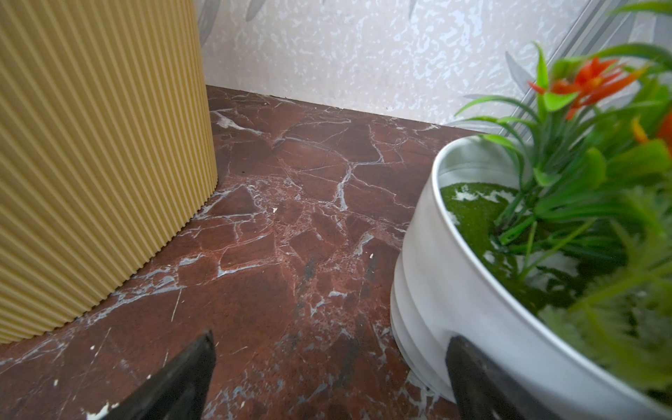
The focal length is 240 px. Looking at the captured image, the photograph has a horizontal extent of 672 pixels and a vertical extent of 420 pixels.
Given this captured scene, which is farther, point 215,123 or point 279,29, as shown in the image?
point 279,29

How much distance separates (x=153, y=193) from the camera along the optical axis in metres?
0.167

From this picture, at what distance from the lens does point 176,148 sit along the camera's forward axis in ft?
0.567

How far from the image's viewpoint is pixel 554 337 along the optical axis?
64 millimetres

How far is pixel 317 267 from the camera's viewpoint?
7.88 inches

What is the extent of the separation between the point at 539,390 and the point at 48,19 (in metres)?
0.211

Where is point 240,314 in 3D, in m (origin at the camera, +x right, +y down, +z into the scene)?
(-0.061, 0.068, 0.167)

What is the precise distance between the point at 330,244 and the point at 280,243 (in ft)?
0.148

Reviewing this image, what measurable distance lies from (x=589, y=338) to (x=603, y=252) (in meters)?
0.034

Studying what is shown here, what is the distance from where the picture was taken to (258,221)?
22.3 centimetres

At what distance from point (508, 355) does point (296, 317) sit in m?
0.127

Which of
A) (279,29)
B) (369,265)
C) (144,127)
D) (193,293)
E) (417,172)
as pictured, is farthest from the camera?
(279,29)

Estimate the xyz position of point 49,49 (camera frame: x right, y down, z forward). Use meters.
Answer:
(-0.108, -0.059, 0.092)

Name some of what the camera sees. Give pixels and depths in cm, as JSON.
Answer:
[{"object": "plant pot", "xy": [429, 277], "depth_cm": 10.2}]

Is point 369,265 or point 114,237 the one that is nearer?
point 114,237

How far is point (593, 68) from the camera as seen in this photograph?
0.283 ft

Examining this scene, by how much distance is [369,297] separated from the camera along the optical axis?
0.189m

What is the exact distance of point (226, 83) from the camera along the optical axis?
15.60 inches
